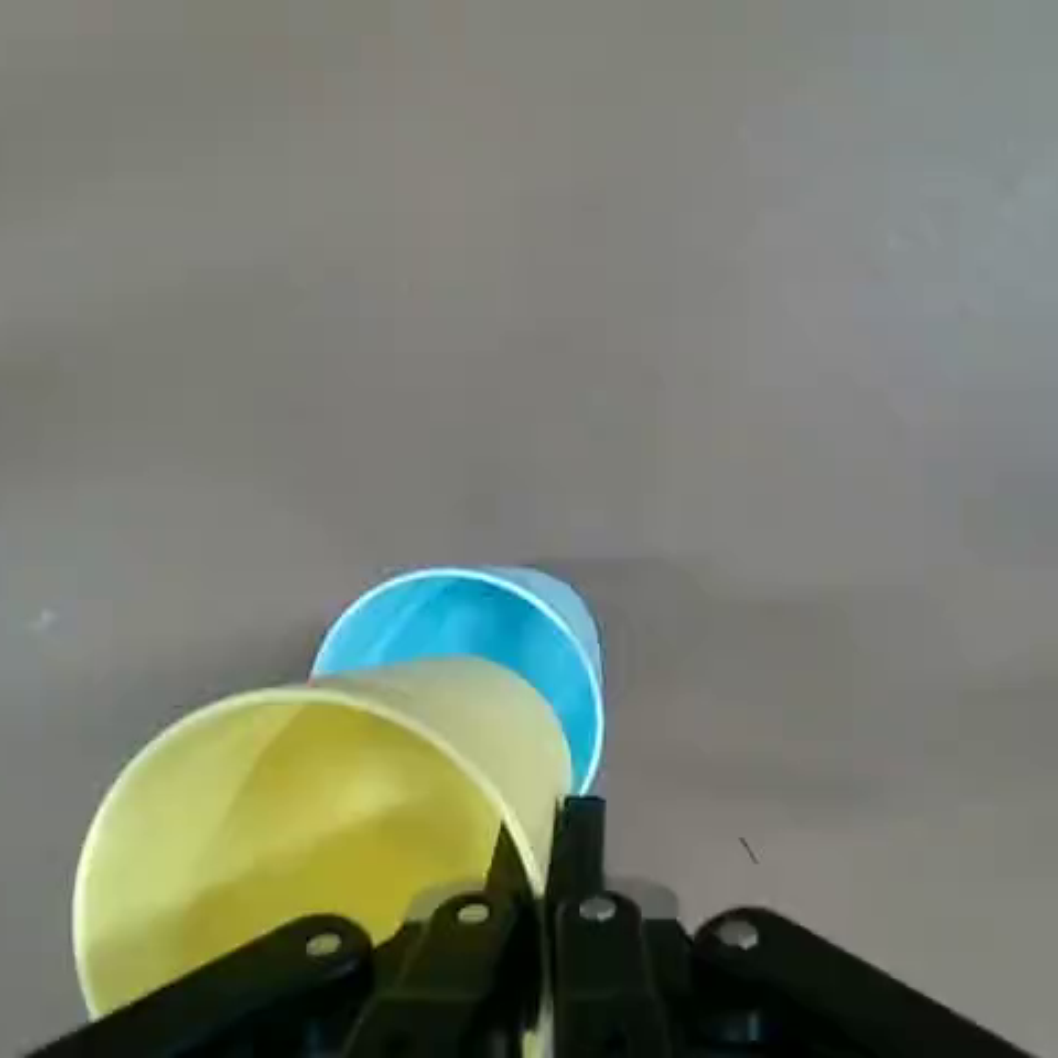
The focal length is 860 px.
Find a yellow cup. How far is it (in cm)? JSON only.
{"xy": [349, 794], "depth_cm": 18.3}
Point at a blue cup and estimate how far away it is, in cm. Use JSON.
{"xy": [510, 616], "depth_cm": 29.4}
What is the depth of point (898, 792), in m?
0.290
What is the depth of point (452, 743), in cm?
13.3
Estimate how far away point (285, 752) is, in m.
0.175
